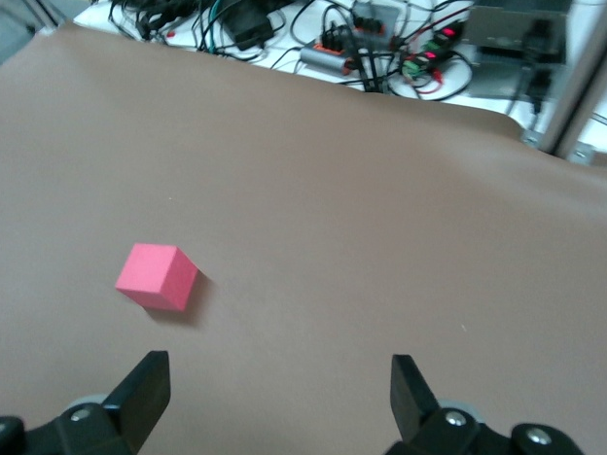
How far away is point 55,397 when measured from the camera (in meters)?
0.430

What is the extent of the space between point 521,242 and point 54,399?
1.845ft

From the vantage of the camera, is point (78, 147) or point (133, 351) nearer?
point (133, 351)

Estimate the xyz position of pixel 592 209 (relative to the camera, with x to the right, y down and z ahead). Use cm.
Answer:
(32.9, -2.0, 42.5)

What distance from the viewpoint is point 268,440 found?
0.363m

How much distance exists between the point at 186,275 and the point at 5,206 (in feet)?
1.348

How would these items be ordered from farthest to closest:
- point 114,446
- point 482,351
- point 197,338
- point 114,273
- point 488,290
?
point 114,273 > point 197,338 > point 488,290 > point 482,351 > point 114,446

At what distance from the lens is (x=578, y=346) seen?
0.355m

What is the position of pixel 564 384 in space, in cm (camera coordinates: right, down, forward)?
(24.0, 14.4, 34.0)

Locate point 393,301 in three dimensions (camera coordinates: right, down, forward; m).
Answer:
(0.099, 0.082, 0.414)

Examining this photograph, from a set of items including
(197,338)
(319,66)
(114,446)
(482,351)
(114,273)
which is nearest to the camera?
(114,446)

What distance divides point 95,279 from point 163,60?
498mm

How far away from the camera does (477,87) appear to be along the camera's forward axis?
22.31 inches

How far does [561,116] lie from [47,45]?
3.619 ft

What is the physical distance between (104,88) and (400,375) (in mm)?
843

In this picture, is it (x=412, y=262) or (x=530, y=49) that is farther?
(x=530, y=49)

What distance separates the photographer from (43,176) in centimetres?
65.5

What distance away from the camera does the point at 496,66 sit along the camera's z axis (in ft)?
1.768

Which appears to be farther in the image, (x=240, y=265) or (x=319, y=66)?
(x=319, y=66)

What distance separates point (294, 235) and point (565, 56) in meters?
0.422

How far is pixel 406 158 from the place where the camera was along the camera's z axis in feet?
1.698

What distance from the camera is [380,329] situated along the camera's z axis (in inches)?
15.76

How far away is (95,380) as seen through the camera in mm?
430
